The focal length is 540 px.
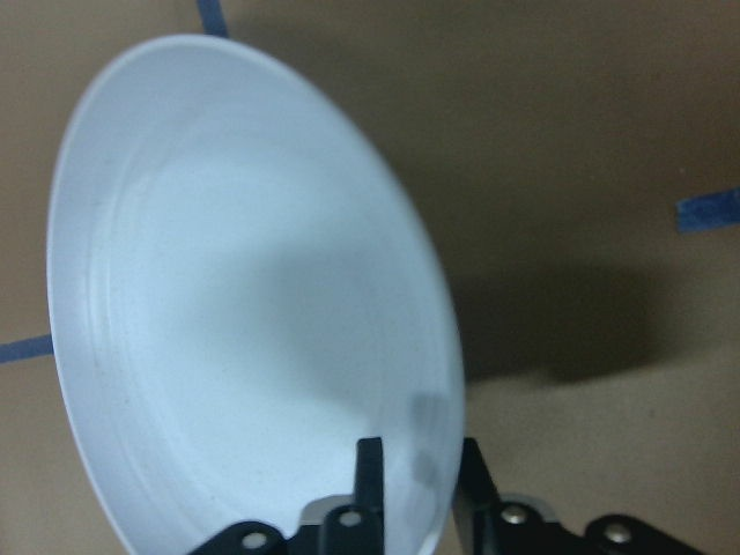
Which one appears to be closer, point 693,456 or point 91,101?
point 693,456

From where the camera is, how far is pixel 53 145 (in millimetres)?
243

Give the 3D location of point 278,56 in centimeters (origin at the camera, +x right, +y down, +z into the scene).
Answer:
(-3.5, -8.2, 19.7)

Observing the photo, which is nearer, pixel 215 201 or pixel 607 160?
pixel 607 160

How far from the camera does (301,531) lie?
0.117m

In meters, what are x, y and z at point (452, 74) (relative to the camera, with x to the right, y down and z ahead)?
(0.026, -0.068, 0.177)

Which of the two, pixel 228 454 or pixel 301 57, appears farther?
pixel 228 454

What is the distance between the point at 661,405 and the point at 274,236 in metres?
0.142

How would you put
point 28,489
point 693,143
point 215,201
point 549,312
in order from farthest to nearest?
point 28,489 > point 215,201 > point 549,312 > point 693,143

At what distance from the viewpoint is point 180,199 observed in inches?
8.18

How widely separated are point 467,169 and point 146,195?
4.96 inches

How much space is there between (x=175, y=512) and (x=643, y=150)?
0.217m

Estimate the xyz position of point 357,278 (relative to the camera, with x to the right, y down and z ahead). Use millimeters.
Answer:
(-5, -1, 185)

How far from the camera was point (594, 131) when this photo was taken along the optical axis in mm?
165

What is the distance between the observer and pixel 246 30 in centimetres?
20.0

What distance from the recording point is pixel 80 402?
0.232 meters

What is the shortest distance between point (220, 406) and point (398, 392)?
0.271 feet

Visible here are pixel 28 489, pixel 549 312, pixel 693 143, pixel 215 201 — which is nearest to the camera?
pixel 693 143

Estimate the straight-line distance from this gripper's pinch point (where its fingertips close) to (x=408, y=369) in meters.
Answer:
0.033

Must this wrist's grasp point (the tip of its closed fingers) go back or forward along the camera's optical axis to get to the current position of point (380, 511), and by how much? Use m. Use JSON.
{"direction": "back", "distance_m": 0.040}

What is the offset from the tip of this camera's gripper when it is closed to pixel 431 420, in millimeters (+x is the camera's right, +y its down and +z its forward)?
(6, -12, 12)

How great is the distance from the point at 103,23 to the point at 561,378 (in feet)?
0.750

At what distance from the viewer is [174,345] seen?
22.5 cm

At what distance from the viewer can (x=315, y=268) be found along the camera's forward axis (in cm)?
19.2

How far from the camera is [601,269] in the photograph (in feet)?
0.559

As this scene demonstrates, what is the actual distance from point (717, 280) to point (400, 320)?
0.096 m

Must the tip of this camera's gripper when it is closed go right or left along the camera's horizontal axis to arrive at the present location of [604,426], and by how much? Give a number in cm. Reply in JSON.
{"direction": "right", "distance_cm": 6.4}
